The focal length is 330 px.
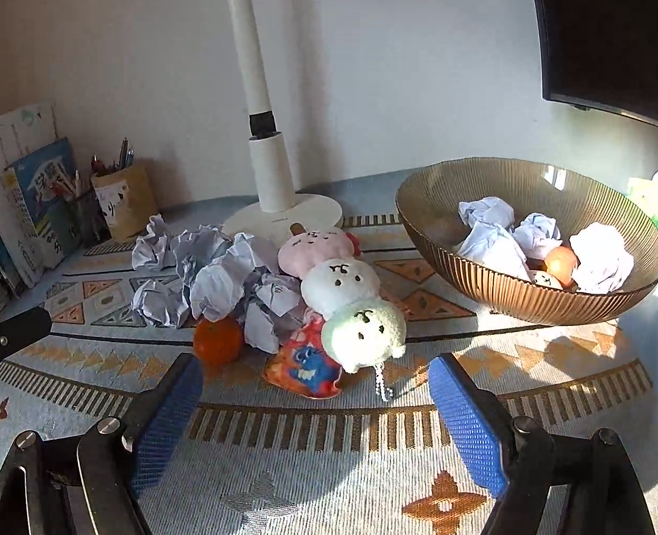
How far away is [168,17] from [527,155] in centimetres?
59.7

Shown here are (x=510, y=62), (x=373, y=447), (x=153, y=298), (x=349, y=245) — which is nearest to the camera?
(x=373, y=447)

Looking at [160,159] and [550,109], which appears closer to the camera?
[550,109]

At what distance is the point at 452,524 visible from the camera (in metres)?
0.120

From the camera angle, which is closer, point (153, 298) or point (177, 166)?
point (153, 298)

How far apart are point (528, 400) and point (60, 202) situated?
71.5 centimetres

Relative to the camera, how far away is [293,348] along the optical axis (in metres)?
0.209

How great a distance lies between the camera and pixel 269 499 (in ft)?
0.476

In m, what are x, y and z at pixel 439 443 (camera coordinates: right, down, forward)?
(0.066, 0.103, 0.163)

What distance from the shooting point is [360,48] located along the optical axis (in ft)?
1.215

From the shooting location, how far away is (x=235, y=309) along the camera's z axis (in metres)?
0.236

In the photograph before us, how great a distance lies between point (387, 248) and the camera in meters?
0.350

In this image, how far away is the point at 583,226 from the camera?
289mm

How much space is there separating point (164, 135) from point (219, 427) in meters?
0.460

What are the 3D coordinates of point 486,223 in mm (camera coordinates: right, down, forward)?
(124, -34, 233)

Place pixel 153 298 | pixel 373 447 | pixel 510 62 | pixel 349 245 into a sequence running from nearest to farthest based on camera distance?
pixel 373 447 < pixel 349 245 < pixel 153 298 < pixel 510 62

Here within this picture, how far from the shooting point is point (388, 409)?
19.0cm

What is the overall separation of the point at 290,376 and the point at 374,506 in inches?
3.95

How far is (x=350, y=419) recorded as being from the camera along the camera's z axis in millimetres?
188

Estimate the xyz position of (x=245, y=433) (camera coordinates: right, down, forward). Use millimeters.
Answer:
(-52, 106, 184)

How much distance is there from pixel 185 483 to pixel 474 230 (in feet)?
0.881

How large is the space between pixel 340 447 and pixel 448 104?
17.42 inches
